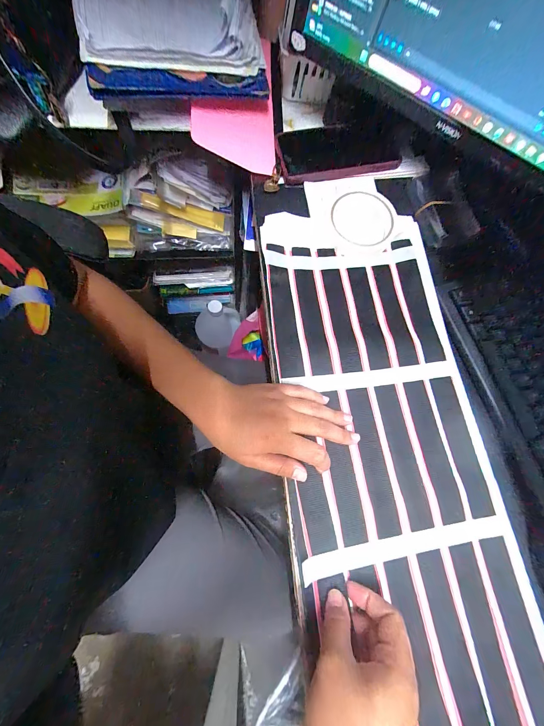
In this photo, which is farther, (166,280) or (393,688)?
(166,280)

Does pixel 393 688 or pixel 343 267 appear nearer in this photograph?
pixel 393 688

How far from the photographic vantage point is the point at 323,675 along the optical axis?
0.605 ft

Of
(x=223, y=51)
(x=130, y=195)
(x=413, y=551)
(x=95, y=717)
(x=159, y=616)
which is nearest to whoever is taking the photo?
(x=413, y=551)

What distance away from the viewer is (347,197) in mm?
355

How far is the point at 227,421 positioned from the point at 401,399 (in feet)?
0.66

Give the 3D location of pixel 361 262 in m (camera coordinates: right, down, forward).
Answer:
(0.114, -0.128, 0.354)

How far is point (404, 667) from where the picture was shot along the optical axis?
190mm

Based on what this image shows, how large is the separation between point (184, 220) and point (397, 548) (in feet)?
2.17

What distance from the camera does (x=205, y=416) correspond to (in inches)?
10.69

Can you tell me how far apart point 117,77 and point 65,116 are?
0.10 metres

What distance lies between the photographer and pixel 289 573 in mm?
417

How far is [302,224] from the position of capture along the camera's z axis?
0.35 m

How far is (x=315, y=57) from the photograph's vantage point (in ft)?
1.15

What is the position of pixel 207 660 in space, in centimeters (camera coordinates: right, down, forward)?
(-17.8, 82.0, 76.5)

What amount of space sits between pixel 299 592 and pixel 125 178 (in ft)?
2.31

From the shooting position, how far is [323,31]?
309 millimetres

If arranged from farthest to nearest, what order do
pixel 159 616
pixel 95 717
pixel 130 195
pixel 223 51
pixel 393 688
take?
pixel 95 717 > pixel 130 195 > pixel 159 616 > pixel 223 51 > pixel 393 688

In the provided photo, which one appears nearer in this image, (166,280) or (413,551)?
(413,551)

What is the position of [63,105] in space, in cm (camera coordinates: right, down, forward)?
(-27.4, -33.8, 36.4)

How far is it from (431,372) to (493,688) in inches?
11.63

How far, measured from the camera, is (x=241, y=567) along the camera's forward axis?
425 millimetres

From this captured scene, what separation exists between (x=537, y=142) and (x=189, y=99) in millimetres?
400
